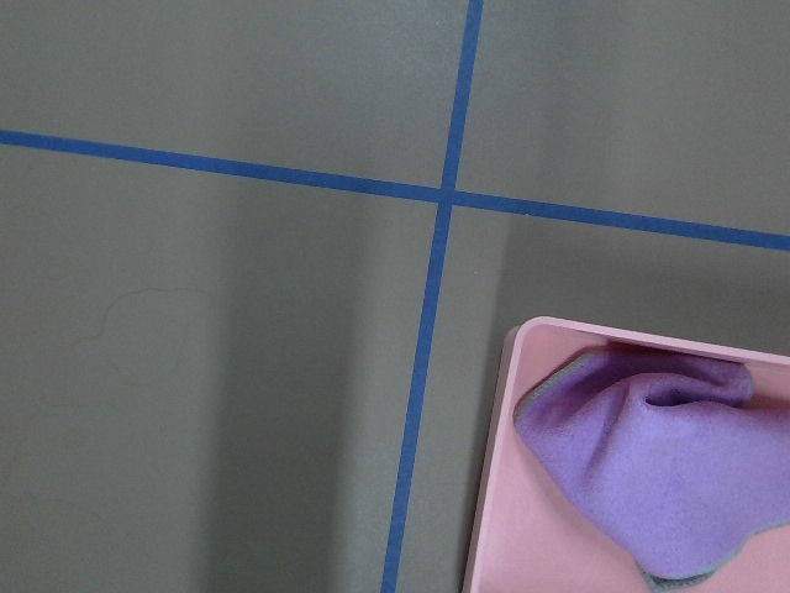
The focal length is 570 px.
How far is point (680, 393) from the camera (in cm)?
34.1
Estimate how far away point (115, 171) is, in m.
0.407
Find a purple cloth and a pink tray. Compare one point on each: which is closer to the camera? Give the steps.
Purple cloth: at (643, 435), depth ~ 31.7 cm
Pink tray: at (533, 544), depth ~ 38.9 cm
Compare the depths: 31.7 < 38.9
Answer: purple cloth
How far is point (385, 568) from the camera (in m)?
0.397
